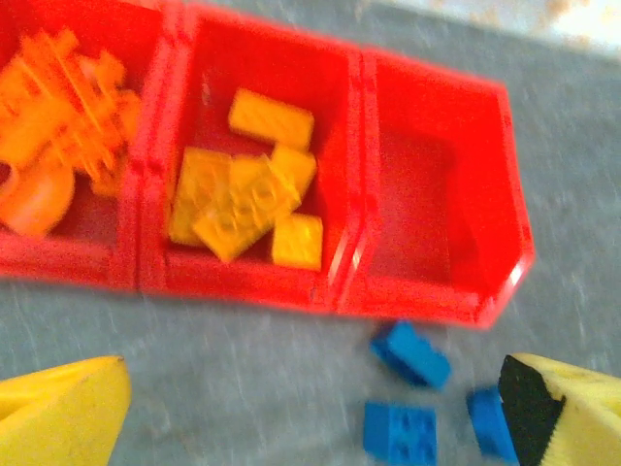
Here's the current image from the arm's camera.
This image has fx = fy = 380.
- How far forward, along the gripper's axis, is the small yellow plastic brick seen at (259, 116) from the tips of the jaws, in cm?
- 24.2 cm along the approach axis.
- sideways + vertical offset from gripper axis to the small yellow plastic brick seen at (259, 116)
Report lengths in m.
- To line the gripper up with the small yellow plastic brick seen at (259, 116) in its own frame, it should move 0.041 m to the left and 0.024 m up.
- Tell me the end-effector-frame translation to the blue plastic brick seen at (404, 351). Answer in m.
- Measured from the fingertips in the end effector's frame, the blue plastic brick seen at (404, 351) lies 0.062 m to the right, 0.108 m down and 0.125 m forward.
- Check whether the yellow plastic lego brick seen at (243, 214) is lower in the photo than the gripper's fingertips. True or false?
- False.
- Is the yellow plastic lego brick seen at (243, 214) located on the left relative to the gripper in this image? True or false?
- True
